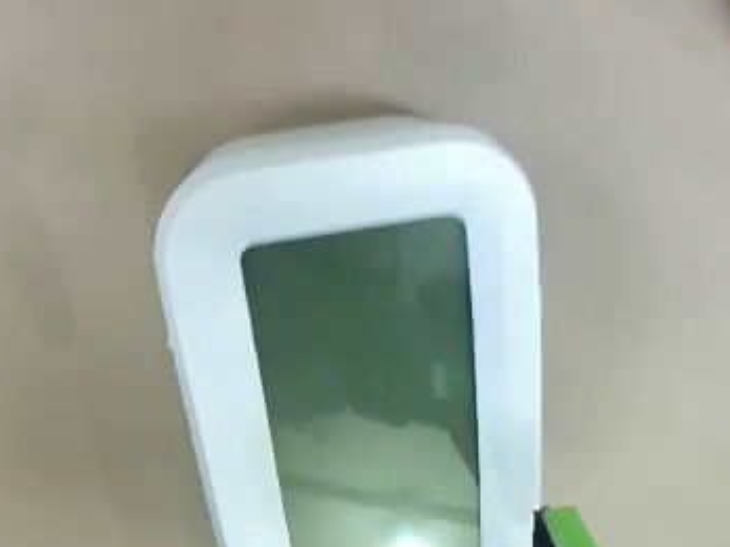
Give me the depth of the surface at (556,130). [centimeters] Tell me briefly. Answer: About 18.1 centimetres from the camera.
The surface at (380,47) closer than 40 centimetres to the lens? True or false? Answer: true
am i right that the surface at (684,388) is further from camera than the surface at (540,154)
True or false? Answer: true
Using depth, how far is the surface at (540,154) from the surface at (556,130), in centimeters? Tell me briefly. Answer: Around 0.7 centimetres.
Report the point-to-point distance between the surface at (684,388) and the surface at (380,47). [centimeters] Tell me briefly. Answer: Close to 13.2 centimetres.
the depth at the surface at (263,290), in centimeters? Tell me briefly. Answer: Looks like 13.3 centimetres.
